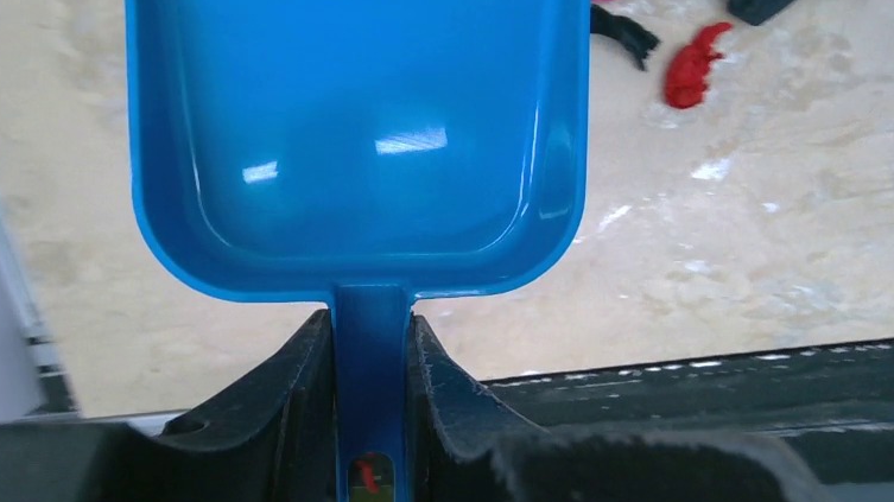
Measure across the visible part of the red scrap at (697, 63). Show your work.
Real span ≈ 2.3 cm
Edges: (676, 54), (710, 69)
Span in pixels = √((710 - 676)² + (69 - 54)²) = 37 px
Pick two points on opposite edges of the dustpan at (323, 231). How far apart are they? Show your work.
Real span ≈ 10.9 cm
Edges: (141, 231), (575, 231)
Span in pixels = 575 - 141 = 434 px
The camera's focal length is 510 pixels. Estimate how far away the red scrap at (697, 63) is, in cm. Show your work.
Depth = focal length × real span / span in pixels = 510 × 2.3 / 37 = 31.7 cm
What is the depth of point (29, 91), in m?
0.389
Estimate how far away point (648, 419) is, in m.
0.390
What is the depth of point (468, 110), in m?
0.147
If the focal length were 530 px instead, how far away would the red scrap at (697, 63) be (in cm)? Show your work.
Depth = focal length × real span / span in pixels = 530 × 2.3 / 37 = 32.9 cm
